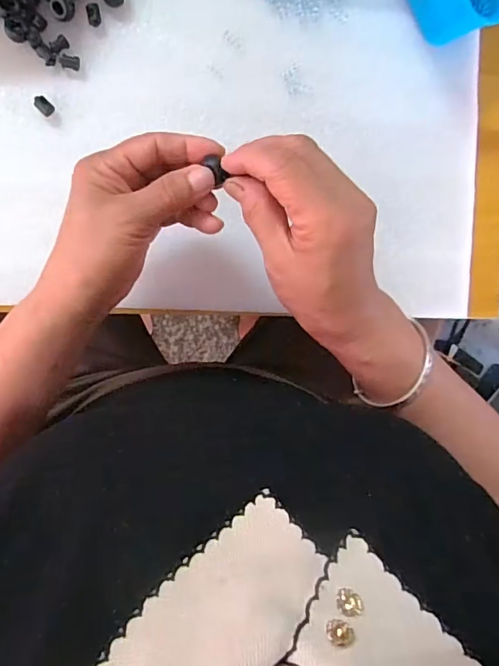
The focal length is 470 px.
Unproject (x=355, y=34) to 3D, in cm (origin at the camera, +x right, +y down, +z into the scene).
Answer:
(8.3, -24.3, 37.7)

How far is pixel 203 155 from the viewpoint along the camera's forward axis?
275 millimetres

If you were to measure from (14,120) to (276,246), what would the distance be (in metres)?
0.231

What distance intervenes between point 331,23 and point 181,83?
131 millimetres

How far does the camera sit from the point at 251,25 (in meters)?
0.357

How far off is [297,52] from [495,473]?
339 millimetres

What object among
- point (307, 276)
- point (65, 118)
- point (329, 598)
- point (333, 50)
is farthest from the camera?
point (333, 50)

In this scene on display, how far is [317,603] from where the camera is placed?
178mm

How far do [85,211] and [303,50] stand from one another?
0.236 meters

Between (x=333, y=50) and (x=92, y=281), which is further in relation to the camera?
(x=333, y=50)

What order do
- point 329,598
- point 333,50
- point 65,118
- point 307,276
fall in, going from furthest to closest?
point 333,50, point 65,118, point 307,276, point 329,598

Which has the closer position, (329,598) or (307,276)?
(329,598)

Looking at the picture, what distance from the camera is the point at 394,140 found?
1.285ft

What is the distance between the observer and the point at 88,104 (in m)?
0.340

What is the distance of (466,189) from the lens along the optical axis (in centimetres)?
40.4

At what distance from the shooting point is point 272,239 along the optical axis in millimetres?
262

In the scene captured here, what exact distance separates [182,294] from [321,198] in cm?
16.9

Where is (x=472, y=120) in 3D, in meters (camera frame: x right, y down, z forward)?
(0.182, -0.179, 0.401)

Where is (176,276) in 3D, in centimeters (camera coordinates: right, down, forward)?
(-6.0, -4.7, 37.0)

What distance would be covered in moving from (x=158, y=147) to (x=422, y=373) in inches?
8.43

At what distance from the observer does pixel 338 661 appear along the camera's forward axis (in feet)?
0.540

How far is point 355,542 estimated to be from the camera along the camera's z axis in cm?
20.0

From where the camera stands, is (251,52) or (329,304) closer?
(329,304)
